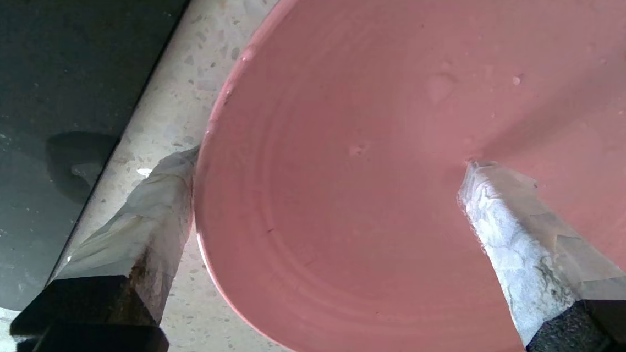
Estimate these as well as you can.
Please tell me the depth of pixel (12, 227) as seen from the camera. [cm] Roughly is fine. Maybe 14 cm.
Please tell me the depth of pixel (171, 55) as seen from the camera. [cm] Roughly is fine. Maybe 11 cm.
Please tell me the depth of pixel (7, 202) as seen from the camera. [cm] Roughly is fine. Maybe 13 cm.
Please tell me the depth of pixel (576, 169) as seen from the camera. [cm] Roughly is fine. Maybe 14 cm.
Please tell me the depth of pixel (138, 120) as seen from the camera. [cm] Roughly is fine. Maybe 12 cm.
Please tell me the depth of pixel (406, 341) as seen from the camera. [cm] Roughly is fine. Maybe 17 cm.
